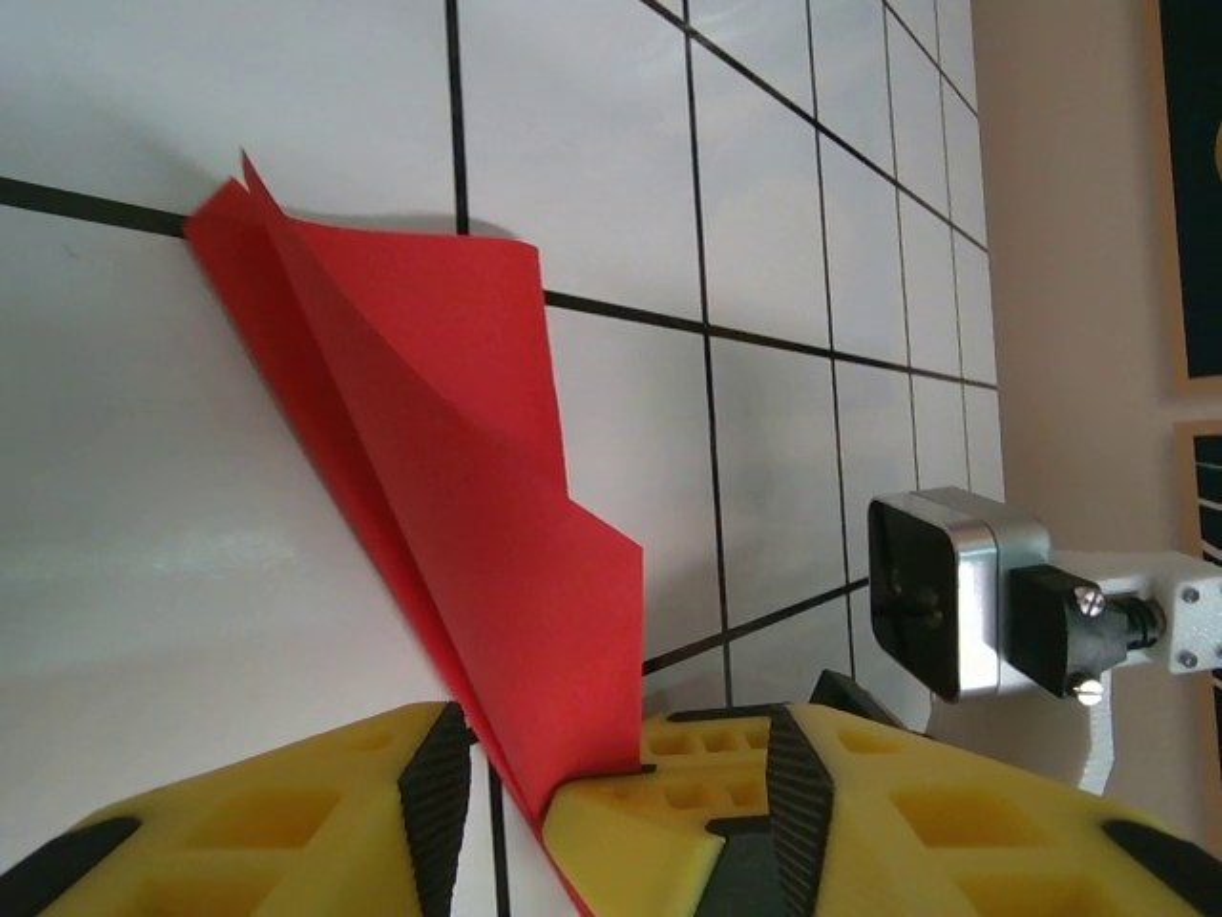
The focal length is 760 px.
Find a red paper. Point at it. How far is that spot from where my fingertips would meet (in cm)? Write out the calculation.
Where the fingertips would meet: at (618, 738), depth: about 9.4 cm
Red paper: at (396, 344), depth: about 15.2 cm
Ahead = object depth - fingertip depth = 15.2 - 9.4 = 5.8 cm
Right of the fingertips: about -4.4 cm
Down from the fingertips: about -5.8 cm
Total distance = sqrt(ahead^2 + right^2 + down^2) = sqrt(5.8^2 + (-4.4)^2 + (-5.8)^2) = 9.3 cm
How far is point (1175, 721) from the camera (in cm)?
53.8
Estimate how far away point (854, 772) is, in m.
0.07
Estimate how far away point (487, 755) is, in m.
0.17
